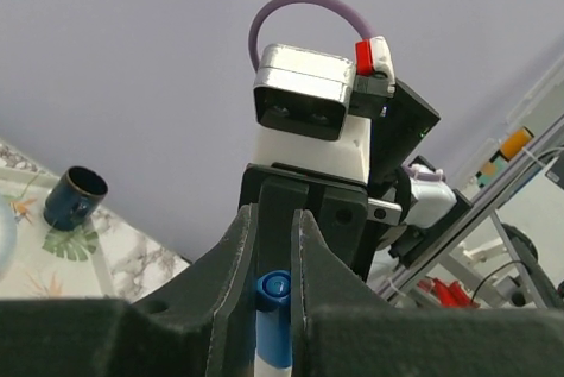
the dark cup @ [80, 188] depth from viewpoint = 68 centimeters
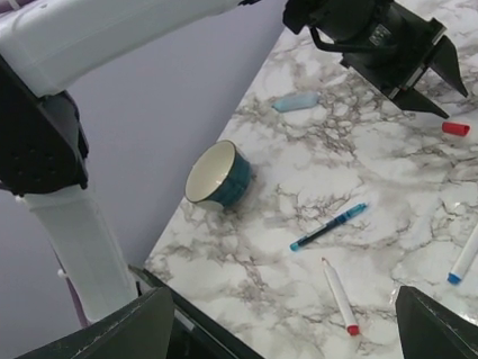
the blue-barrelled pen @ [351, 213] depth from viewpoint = 54 centimeters
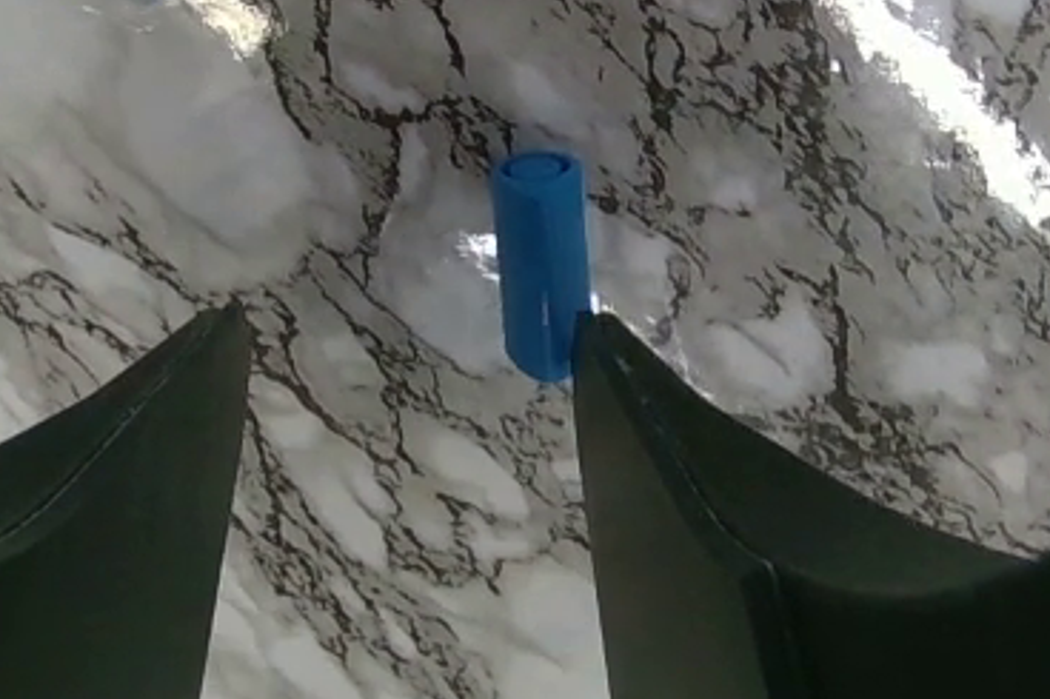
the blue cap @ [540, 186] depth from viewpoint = 15 centimeters
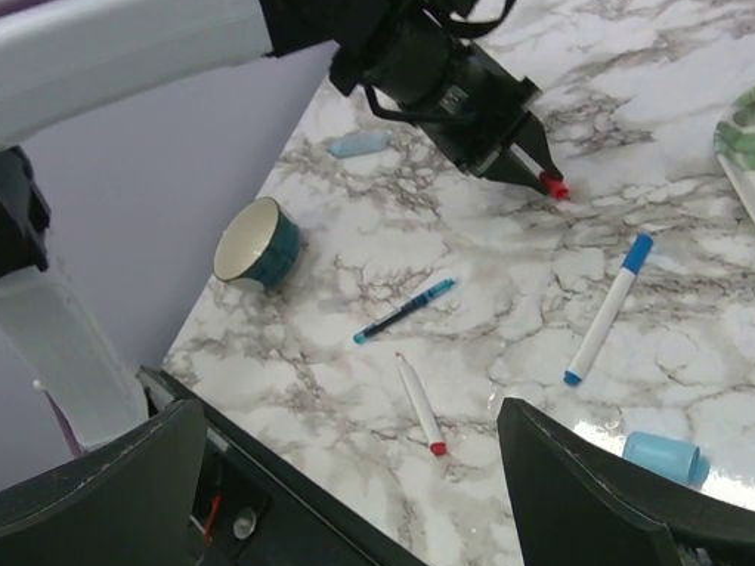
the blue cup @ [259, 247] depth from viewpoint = 66 centimeters
